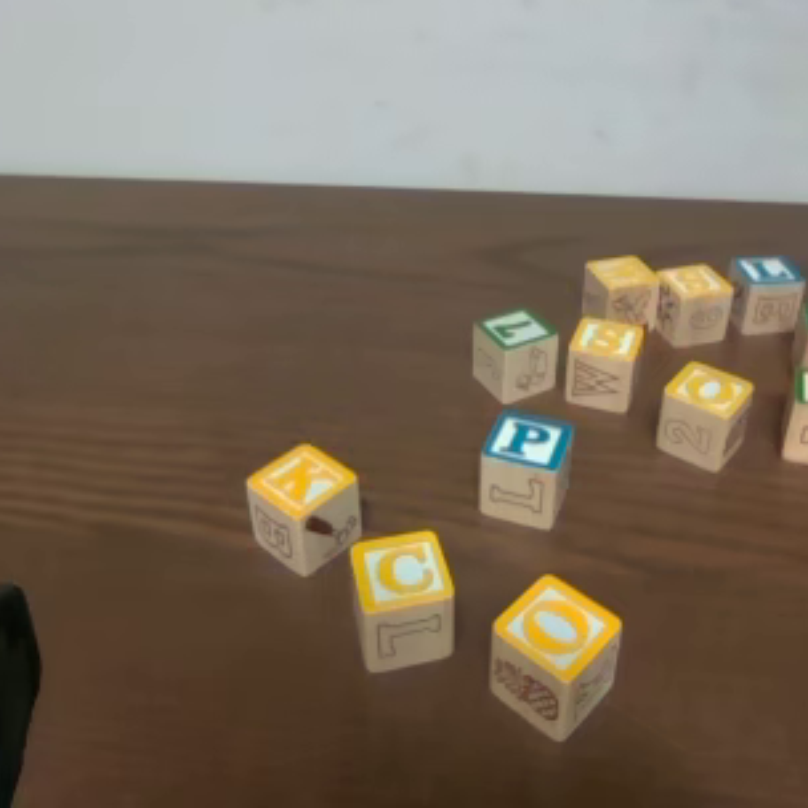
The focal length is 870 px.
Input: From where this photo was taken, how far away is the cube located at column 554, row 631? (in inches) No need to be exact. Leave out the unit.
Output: 10
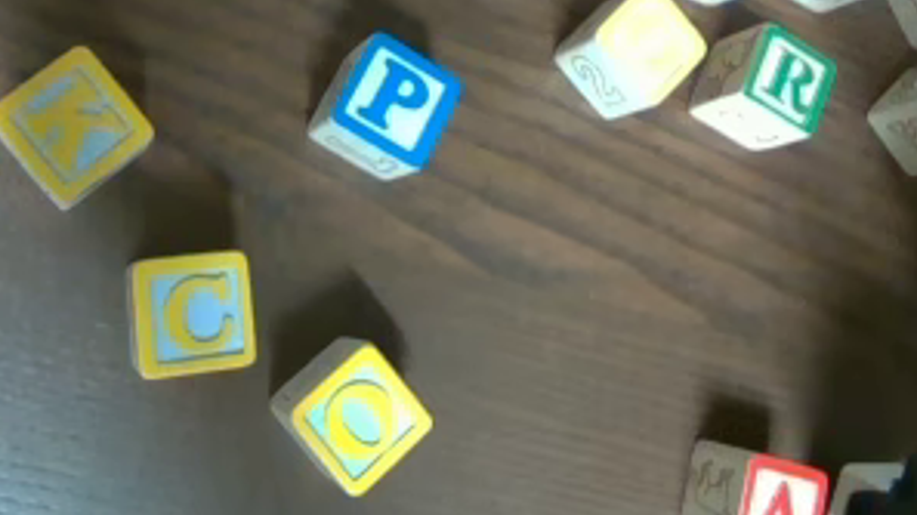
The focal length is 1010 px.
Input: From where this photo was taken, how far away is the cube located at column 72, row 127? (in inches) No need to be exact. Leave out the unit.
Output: 10
